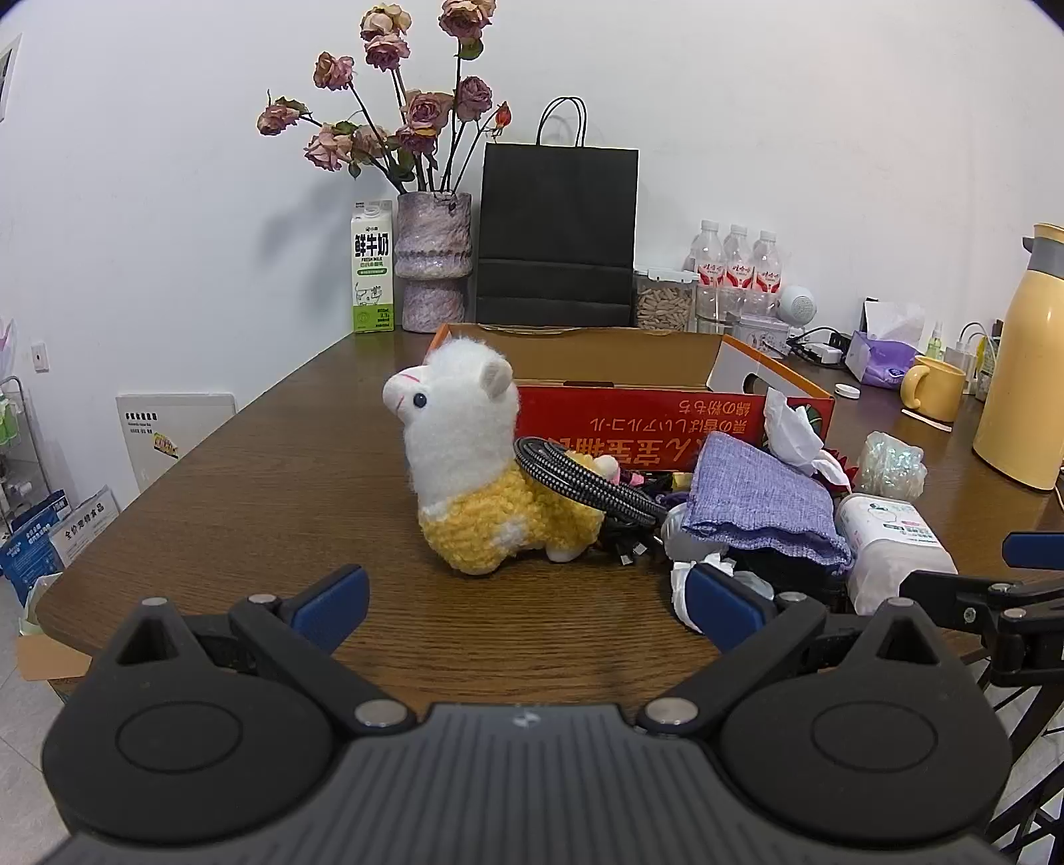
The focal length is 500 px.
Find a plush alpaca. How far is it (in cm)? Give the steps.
Position in the image: (482, 512)
Edge pixels: (414, 367), (528, 548)
Apparent size = sqrt((528 - 414)^2 + (548 - 367)^2) = 214 px
Real size: about 10.9 cm
Distance from the camera = focal length * real size / apparent size = 500 * 10.9 / 214 = 25.5 cm
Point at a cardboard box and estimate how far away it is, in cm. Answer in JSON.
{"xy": [644, 398], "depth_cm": 33.3}
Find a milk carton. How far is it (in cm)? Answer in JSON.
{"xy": [371, 223], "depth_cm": 75.7}
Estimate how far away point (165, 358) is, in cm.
95.0
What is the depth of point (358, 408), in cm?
48.5
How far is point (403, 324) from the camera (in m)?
0.839
